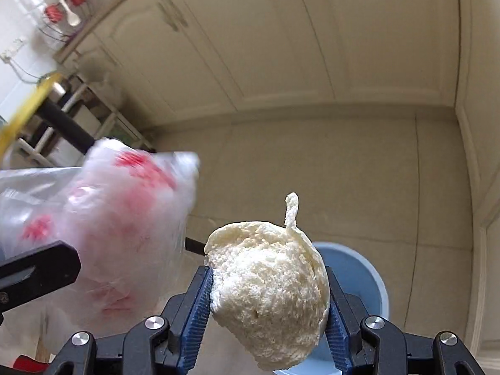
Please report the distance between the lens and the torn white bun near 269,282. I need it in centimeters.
Roughly 9.5 cm

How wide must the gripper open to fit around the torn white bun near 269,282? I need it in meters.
Roughly 0.050 m

